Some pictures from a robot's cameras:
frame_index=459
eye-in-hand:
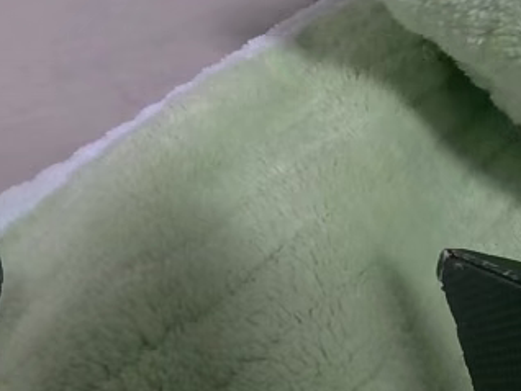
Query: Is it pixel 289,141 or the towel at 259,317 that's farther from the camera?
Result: Pixel 289,141
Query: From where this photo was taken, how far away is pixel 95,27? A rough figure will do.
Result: About 0.18 meters
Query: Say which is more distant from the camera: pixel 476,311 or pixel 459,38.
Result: Pixel 459,38
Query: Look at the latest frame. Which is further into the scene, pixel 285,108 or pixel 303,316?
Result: Pixel 285,108
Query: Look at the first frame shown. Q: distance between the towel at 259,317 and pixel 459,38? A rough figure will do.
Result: About 0.06 meters
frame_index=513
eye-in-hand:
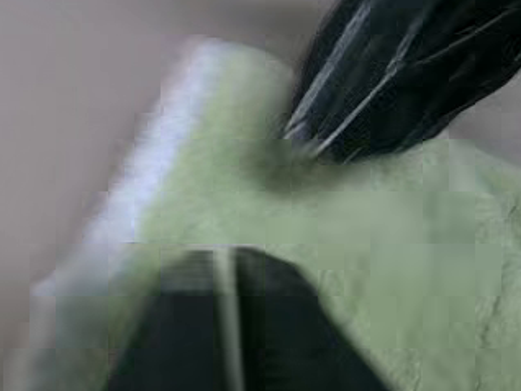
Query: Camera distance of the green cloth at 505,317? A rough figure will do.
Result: About 0.12 meters
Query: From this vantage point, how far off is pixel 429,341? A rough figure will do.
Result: About 0.12 meters
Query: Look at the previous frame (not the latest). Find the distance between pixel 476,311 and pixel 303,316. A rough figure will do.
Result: About 0.03 meters
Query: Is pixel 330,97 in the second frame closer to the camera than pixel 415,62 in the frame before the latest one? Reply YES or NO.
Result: YES
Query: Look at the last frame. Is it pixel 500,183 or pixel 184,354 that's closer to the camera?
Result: Pixel 184,354
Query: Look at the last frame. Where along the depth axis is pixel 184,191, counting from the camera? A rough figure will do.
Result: About 0.13 meters
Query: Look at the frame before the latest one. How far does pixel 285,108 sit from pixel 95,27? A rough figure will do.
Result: About 0.07 meters
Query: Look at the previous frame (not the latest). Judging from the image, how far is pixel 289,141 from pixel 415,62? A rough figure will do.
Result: About 0.03 meters
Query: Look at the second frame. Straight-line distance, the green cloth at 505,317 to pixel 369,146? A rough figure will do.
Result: About 0.04 meters
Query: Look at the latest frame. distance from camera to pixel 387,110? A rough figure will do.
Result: About 0.14 meters
